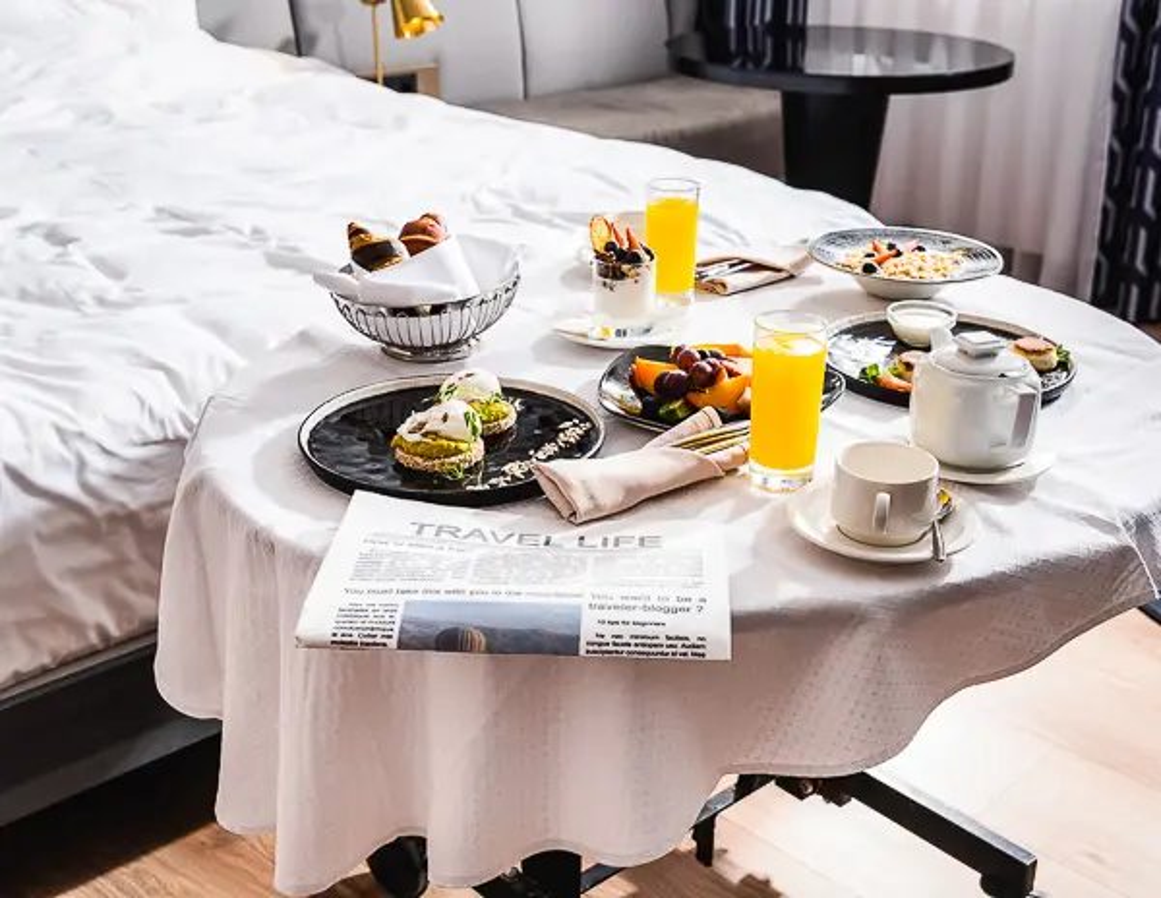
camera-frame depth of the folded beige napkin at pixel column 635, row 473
roughly 1.83 m
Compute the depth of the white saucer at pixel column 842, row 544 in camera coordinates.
roughly 1.74 m
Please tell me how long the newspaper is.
roughly 0.32 m
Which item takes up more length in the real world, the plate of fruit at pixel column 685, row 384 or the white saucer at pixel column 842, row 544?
the plate of fruit
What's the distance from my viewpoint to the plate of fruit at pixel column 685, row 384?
roughly 1.98 m
